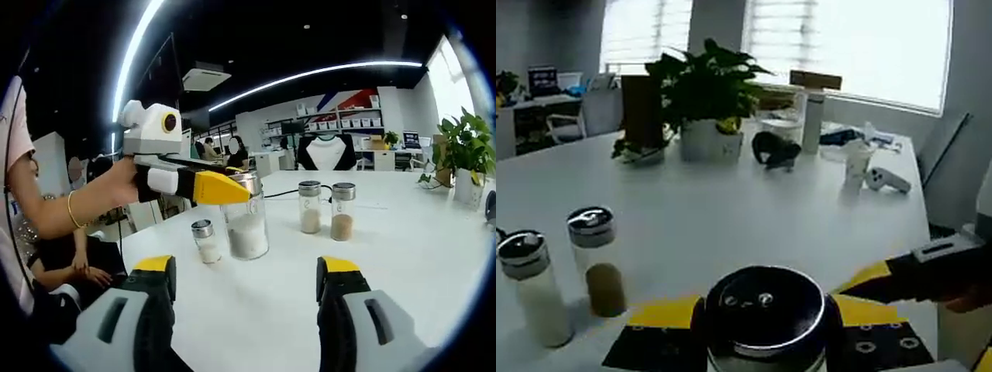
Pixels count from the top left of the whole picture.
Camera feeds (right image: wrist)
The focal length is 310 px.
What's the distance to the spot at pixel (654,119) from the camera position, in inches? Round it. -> 39
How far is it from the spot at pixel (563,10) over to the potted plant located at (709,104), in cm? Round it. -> 508
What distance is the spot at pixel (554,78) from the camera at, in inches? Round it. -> 102
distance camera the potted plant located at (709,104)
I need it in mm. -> 859
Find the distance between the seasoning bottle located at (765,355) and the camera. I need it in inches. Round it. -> 4
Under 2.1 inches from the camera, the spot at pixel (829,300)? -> no
